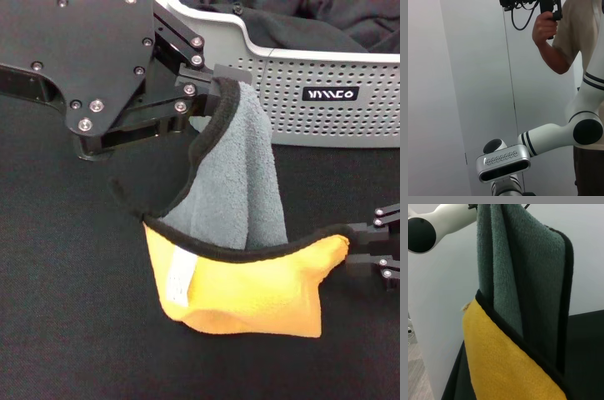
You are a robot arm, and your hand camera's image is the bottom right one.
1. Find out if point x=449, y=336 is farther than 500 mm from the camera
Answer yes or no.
yes
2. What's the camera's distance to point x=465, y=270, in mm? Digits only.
807
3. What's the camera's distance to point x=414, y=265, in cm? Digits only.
79.3
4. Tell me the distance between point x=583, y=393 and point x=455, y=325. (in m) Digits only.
0.503
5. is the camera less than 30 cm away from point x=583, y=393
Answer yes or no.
no
